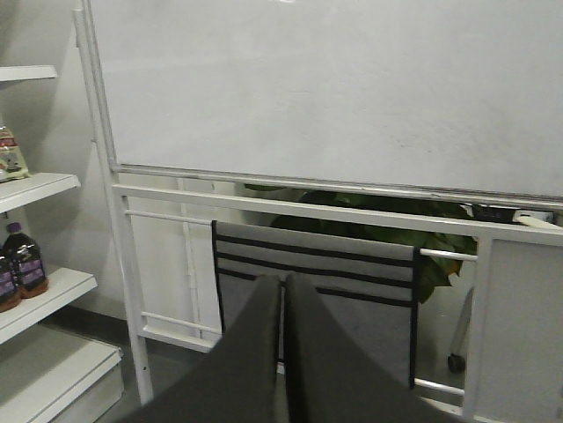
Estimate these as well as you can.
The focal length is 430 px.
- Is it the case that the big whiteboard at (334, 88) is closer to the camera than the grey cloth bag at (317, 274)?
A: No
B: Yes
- B
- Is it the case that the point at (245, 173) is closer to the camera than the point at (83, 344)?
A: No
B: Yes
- B
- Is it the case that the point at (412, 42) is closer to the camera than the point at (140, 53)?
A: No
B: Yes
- B
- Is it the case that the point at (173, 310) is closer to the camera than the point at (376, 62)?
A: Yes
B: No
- B
